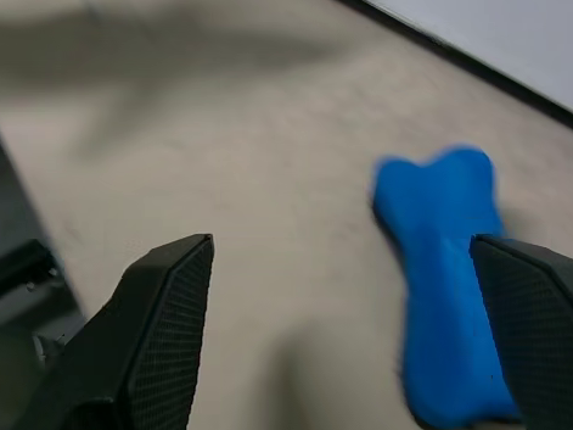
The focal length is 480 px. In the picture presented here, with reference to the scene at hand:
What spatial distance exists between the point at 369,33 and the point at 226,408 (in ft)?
0.572

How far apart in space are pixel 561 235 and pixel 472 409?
2.86 inches

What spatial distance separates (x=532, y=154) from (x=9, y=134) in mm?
194

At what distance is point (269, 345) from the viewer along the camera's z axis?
127 millimetres

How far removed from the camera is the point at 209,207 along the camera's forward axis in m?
0.159

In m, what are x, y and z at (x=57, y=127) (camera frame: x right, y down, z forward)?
(-0.087, -0.033, 0.182)

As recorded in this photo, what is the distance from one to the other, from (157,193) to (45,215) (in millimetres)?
36

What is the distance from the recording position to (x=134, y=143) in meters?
0.177

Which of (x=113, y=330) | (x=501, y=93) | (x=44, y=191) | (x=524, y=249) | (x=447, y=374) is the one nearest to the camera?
(x=113, y=330)

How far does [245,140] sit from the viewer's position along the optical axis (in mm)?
179

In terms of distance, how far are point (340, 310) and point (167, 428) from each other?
0.233 feet

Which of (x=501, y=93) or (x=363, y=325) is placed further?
(x=501, y=93)

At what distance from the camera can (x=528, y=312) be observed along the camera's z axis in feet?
0.263

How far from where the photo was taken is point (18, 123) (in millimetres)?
184

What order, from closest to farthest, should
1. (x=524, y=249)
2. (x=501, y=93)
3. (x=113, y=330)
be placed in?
(x=113, y=330) < (x=524, y=249) < (x=501, y=93)

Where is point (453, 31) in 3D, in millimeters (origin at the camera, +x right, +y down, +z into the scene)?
(69, -76, 194)

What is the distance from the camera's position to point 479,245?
10.0 cm

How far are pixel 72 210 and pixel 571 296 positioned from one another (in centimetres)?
14.2

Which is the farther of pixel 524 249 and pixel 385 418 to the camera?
pixel 385 418

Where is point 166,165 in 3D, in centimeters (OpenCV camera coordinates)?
(-4.3, -1.8, 17.0)

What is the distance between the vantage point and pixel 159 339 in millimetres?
69

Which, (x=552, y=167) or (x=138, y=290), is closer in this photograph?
(x=138, y=290)

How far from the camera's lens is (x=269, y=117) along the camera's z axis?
0.187m
